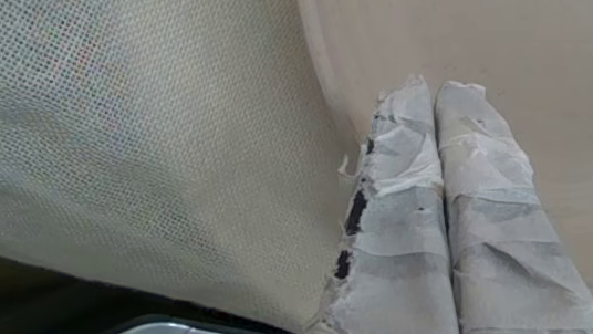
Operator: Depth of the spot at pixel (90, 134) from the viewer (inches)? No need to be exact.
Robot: 5 inches
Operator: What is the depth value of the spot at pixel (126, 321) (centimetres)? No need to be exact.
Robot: 44 centimetres
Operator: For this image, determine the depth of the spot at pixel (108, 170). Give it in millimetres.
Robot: 134 millimetres
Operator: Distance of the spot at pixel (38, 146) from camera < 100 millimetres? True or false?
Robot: False
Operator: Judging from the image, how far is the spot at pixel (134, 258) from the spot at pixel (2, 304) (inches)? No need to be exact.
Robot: 17 inches
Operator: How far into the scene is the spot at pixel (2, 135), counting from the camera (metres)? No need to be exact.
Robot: 0.13 metres
